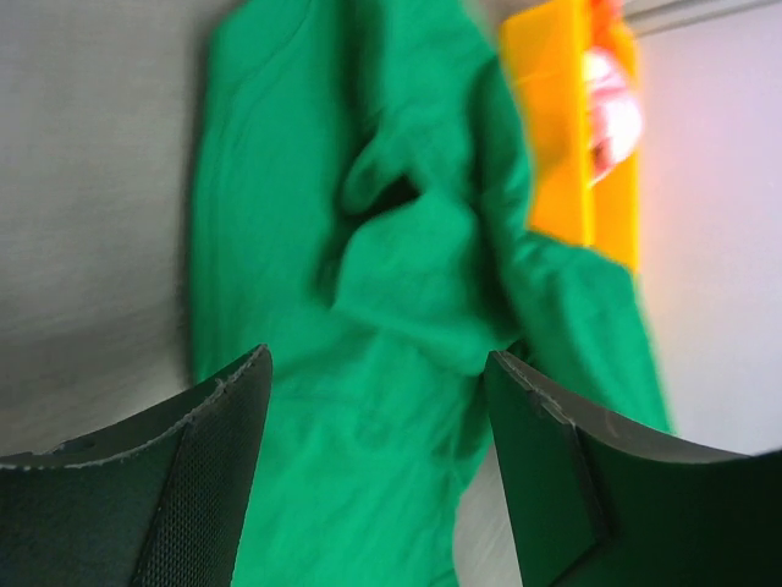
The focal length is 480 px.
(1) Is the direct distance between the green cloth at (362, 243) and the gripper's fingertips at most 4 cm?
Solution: No
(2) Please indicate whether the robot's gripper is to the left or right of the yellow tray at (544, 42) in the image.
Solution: left
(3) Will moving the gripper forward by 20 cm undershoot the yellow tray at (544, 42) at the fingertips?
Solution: Yes
